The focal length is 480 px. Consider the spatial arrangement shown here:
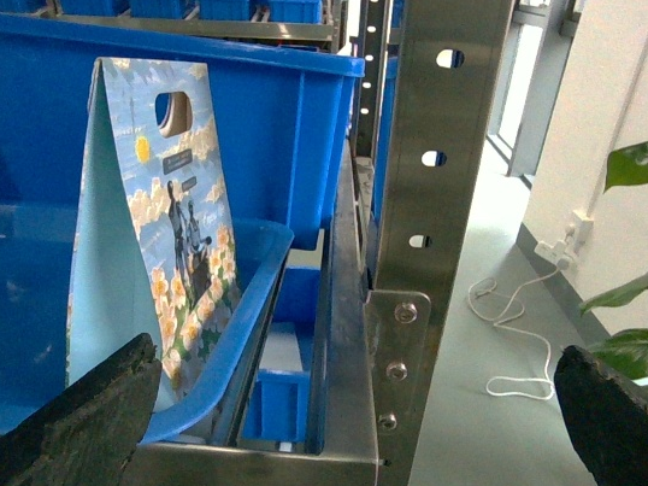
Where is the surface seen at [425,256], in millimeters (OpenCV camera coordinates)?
(58, 8, 276)

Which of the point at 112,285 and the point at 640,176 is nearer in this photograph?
the point at 112,285

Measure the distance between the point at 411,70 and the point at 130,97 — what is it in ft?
0.41

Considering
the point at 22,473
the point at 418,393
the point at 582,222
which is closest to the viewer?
the point at 22,473

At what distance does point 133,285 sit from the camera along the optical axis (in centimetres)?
21.4

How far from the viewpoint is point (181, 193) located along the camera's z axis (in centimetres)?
24.2

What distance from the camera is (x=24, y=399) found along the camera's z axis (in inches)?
9.29

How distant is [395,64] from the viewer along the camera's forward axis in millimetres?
235

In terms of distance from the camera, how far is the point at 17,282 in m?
0.34

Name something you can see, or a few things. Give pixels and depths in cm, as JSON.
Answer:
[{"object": "flower gift bag", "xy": [162, 245], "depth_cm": 21.3}, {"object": "blue tray", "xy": [263, 292], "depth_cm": 28.5}]

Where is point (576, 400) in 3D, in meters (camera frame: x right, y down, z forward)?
(0.048, 0.030, 0.092)

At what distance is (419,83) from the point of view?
0.756 feet

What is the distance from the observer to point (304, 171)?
40.8 cm

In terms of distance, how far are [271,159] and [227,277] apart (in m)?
0.14

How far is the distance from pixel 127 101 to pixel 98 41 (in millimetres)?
225

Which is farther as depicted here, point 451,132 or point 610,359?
point 610,359

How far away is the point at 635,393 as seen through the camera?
8.2 cm

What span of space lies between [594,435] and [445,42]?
0.18m
